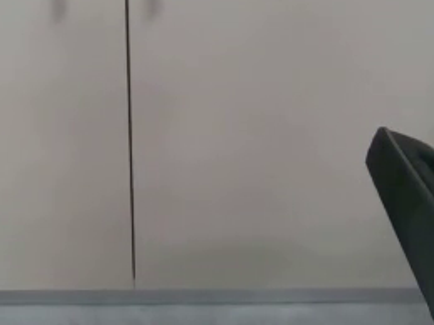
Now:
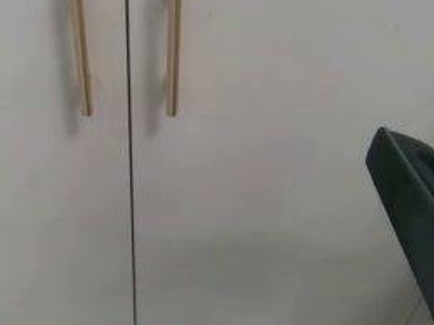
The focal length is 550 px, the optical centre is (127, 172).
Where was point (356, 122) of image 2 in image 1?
[391, 0]
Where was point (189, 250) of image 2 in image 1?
[195, 173]
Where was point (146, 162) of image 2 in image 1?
[145, 54]
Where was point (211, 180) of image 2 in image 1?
[220, 80]
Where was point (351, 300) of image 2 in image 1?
[375, 239]
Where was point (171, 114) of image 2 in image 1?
out of view
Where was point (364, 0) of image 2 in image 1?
out of view
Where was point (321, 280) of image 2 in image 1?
[343, 214]
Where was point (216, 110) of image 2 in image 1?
out of view
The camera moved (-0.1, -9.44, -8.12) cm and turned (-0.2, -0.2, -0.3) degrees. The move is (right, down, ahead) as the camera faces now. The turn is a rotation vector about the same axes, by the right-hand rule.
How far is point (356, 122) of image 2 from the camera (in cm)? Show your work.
Match in image 1: (391, 0)
Lens distortion: small
Corrected for the turn = (391, 0) rotated by (0.2, 0.2, 0.3) degrees = (395, -1)
Parallax in y = -1 - 122 = -123 px
Pixels from centre = -1 - 172 = -173 px
Depth = (focal length × move down - pixels from centre × move ahead) / parallax = (550 × (-9.44) - (-173) × (-8.12)) / (-123) = (-5192 - 1404.76) / (-123) = -6596.76 / (-123) = 53.6 cm
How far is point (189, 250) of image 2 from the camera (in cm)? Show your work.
Match in image 1: (195, 173)
Lens distortion: small
Corrected for the turn = (195, 173) rotated by (0.2, 0.2, 0.3) degrees = (197, 171)
Parallax in y = 171 - 250 = -79 px
Pixels from centre = 171 - 172 = -1 px
Depth = (focal length × move down - pixels from centre × move ahead) / parallax = (550 × (-9.44) - (-1) × (-8.12)) / (-79) = (-5192 - 8.12) / (-79) = -5200.12 / (-79) = 65.8 cm
